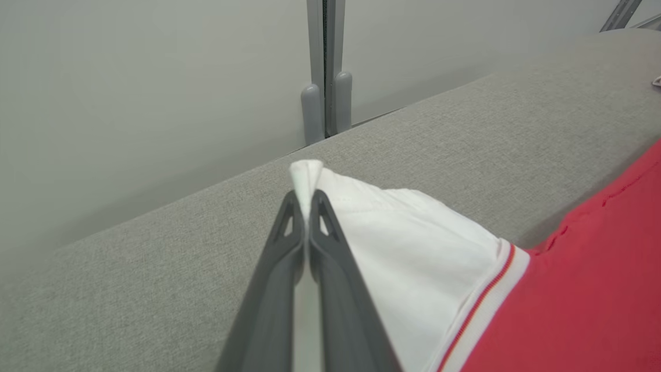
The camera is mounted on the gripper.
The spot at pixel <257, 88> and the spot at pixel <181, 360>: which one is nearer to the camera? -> The spot at pixel <181, 360>
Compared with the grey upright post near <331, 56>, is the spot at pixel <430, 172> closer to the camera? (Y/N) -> Y
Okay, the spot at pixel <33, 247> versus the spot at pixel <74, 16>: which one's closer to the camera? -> The spot at pixel <74, 16>
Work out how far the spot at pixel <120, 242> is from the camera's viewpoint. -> 245 mm
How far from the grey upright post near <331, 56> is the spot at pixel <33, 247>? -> 663 mm
